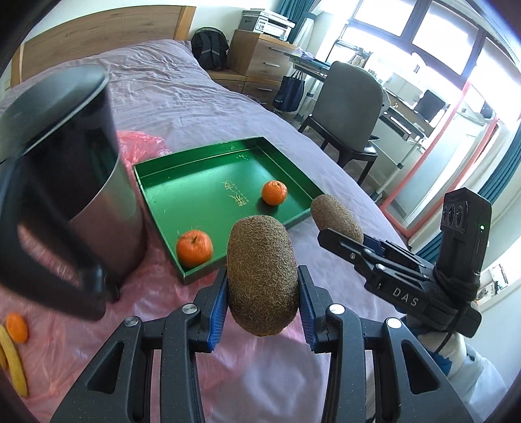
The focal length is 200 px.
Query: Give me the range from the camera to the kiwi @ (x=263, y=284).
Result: 9.4 cm.
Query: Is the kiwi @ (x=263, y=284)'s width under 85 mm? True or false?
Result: True.
